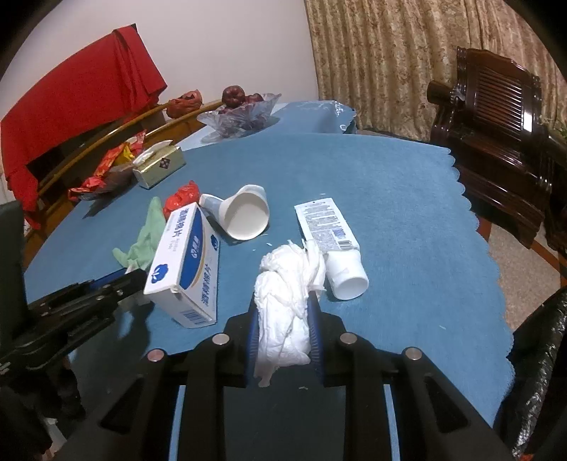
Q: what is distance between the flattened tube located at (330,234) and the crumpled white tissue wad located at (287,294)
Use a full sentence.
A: A straight line from the flattened tube located at (330,234) to the crumpled white tissue wad located at (287,294) would be 10.3 centimetres long.
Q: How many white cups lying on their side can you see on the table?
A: Just one cup
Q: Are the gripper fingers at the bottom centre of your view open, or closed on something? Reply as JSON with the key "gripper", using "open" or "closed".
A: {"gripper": "closed"}
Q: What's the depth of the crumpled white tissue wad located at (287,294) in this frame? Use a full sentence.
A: The crumpled white tissue wad located at (287,294) has a depth from the camera of 11.1 centimetres.
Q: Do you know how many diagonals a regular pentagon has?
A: A regular pentagon has five diagonals.
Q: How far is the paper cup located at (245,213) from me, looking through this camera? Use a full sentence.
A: From the lens, the paper cup located at (245,213) is about 21.0 centimetres away.
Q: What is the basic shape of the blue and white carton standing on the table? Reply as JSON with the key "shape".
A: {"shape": "rectangular box"}
